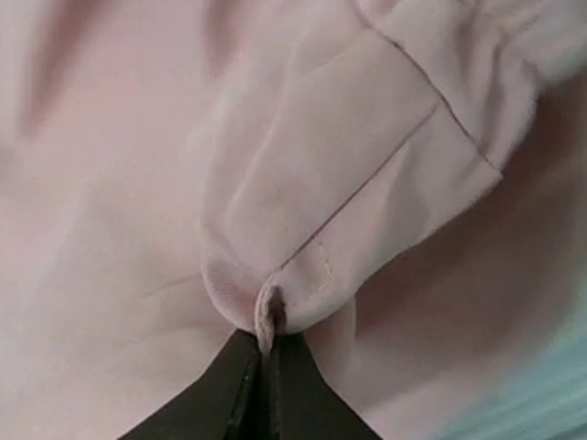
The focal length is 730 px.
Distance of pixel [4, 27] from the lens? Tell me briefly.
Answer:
Approximately 20.9 cm.
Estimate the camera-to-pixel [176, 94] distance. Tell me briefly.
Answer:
Its depth is about 19.8 cm.
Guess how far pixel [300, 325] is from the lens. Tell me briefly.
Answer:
Close to 14.0 cm.
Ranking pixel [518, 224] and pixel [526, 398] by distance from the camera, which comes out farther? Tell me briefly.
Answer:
Pixel [526, 398] is deeper.
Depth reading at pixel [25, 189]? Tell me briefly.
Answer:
About 22.3 cm from the camera.
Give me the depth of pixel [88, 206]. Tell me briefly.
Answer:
I'd say 21.4 cm.
